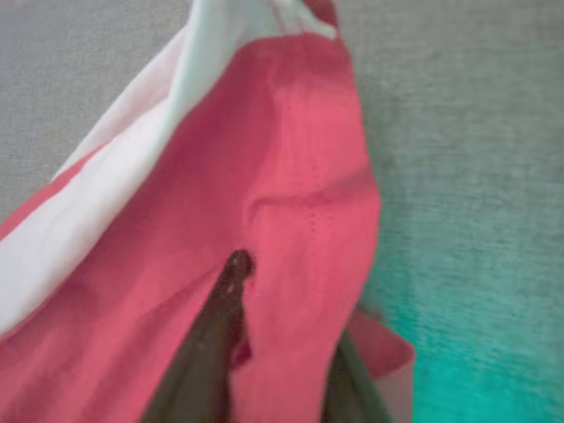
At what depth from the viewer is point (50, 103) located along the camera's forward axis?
0.13m

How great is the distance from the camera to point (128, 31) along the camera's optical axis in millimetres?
112

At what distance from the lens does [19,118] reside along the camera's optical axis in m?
0.14

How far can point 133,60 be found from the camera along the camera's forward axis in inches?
4.34

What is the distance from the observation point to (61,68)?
0.13m

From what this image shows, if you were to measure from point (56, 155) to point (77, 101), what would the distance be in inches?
1.00

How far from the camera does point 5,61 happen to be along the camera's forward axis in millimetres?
148

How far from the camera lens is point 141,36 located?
11.0 cm

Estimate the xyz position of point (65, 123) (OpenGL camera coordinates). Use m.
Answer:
(-0.094, 0.038, -0.121)

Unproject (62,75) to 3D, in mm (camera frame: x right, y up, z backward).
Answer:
(-98, 61, -125)

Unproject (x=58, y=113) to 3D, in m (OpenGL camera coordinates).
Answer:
(-0.099, 0.044, -0.124)

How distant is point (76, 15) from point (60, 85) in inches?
1.29

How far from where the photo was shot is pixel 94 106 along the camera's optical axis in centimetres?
11.5

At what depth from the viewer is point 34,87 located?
0.437 ft
